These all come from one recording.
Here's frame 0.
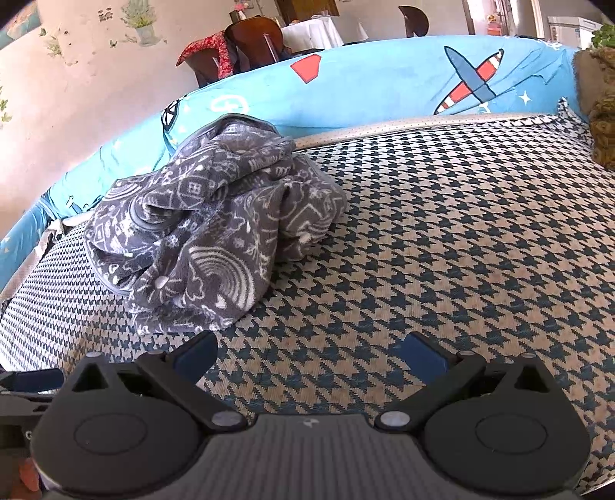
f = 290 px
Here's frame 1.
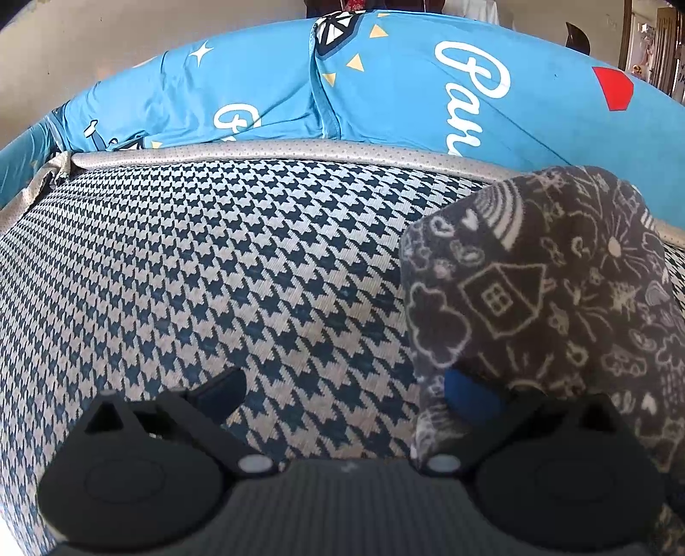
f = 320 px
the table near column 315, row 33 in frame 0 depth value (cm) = 138.8
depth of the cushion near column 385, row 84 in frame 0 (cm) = 41.7
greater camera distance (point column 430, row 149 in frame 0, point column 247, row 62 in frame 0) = point column 247, row 62 in frame 0
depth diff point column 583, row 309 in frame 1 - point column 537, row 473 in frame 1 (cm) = 7.3
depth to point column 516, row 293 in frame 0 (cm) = 17.8
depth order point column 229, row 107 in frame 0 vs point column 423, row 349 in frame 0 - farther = point column 229, row 107 in frame 0
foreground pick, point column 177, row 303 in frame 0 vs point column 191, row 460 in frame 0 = point column 191, row 460 in frame 0
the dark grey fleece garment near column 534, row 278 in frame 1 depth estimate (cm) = 13.4
